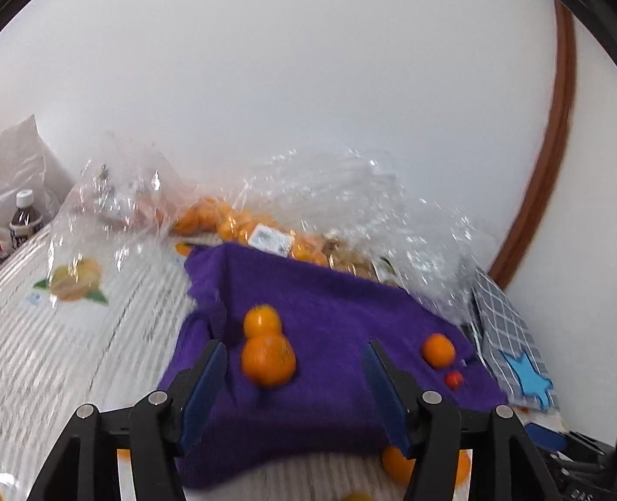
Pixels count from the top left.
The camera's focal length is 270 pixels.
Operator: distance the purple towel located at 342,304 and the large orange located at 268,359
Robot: 17.4 cm.
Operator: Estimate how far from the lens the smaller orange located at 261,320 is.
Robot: 20.6 cm.
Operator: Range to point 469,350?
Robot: 29.3 cm.
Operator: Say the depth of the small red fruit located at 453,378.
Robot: 24.7 cm.
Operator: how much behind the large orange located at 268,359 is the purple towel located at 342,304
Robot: 15.9 cm.
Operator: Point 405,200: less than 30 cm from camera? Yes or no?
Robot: No.
